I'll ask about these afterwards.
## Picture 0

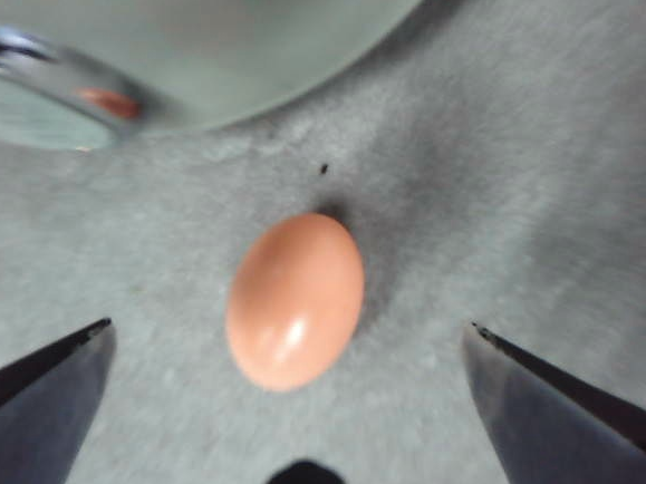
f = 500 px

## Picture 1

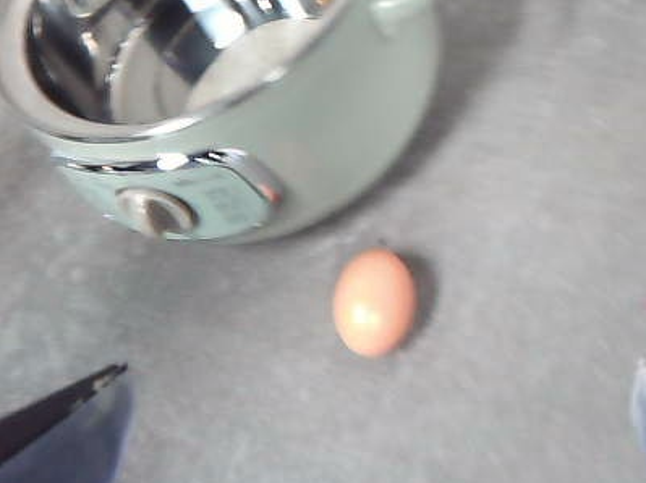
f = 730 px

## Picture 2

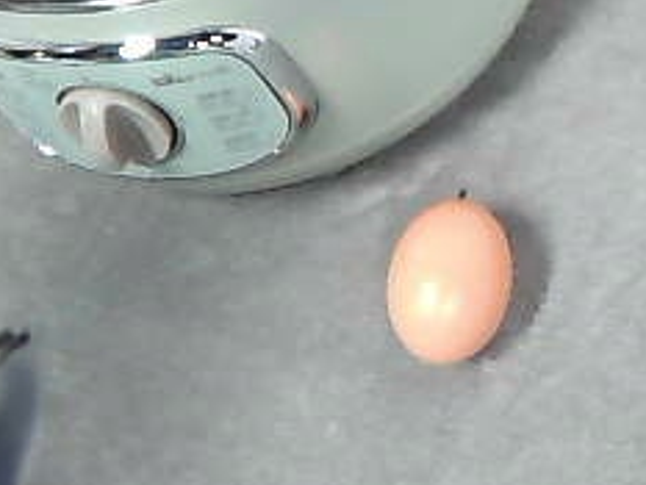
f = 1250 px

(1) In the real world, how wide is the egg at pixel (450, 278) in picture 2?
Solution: Maybe 1.7 inches.
